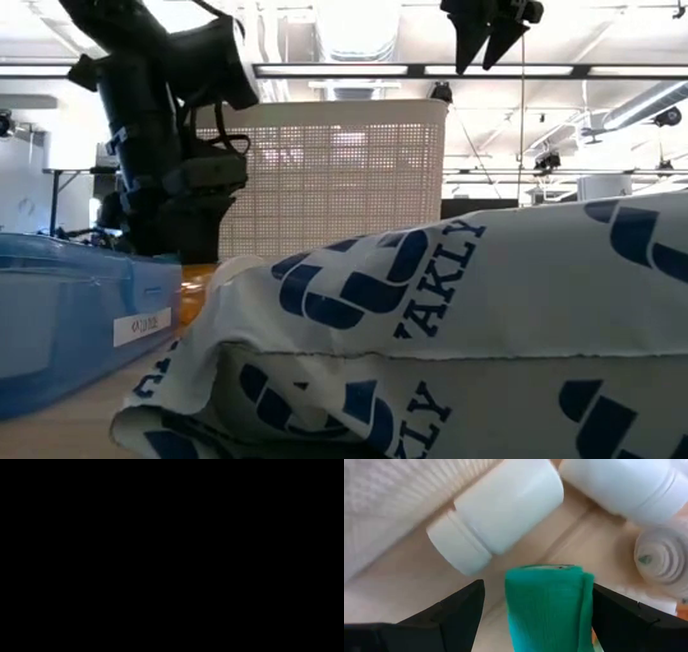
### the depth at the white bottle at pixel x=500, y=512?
Approx. 0.089 m.

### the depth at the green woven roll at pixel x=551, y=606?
Approx. 0.086 m.

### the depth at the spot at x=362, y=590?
Approx. 0.116 m.

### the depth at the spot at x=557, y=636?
Approx. 0.086 m.

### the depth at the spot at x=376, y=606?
Approx. 0.117 m.

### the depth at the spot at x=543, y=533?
Approx. 0.126 m.

